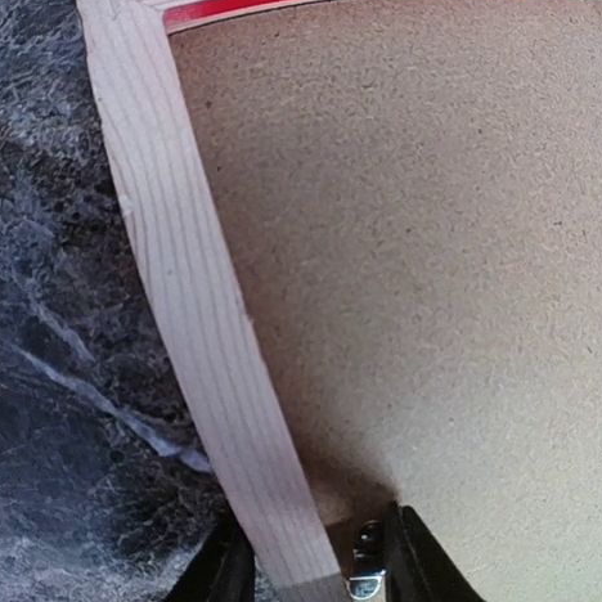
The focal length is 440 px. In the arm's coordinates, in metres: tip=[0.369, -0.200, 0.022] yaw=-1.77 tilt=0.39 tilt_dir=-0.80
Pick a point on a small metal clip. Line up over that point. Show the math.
Small metal clip: at (365, 565)
Spot straight below the gripper: (319, 528)
Error right in the picture ~ 0.014 m
Error up in the picture ~ -0.018 m
Picture right, in the arm's axes = (cos(yaw), sin(yaw)) = (cos(-1.77), sin(-1.77)) = (-0.198, -0.980)
Picture up, in the arm's axes = (-sin(yaw), cos(yaw)) = (0.980, -0.198)
Move = error right * picture right + error up * picture up = 0.014 * (-0.198, -0.980) + (-0.018) * (0.980, -0.198) = (-0.020, -0.010) m
Target = tip + move = (0.369, -0.200) + (-0.020, -0.010) = (0.349, -0.210) m
Distance to move = sqrt((-0.020)**2 + (-0.010)**2) = 0.022 m
Already lined up (within 0.02 m)? 0.022 >= 0.02, so no
